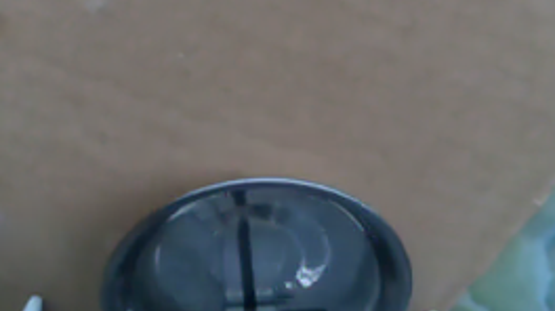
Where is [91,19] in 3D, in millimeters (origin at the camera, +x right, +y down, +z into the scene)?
(-40, -29, 204)

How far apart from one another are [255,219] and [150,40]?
0.173 feet

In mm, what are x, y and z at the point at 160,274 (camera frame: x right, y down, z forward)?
(-29, 29, 238)

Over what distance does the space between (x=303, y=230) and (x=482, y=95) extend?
5.4 cm

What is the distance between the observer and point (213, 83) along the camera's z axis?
21.6 cm

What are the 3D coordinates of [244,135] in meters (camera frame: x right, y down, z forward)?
(-0.008, -0.005, 0.226)

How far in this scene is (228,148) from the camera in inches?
8.96

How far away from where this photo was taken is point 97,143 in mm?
224

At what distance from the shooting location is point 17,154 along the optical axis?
0.224 meters

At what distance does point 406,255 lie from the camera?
0.254 m

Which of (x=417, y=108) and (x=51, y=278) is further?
(x=51, y=278)

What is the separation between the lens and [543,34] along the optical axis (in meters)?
0.218

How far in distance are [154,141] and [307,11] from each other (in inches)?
1.93

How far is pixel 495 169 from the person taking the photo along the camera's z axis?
0.792 ft

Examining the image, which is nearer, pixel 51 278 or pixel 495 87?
pixel 495 87

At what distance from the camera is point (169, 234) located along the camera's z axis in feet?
0.767

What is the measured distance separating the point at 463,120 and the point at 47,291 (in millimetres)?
115

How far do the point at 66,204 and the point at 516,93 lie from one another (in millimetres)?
112

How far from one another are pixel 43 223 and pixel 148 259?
0.027m

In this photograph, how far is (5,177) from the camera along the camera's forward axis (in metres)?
0.228
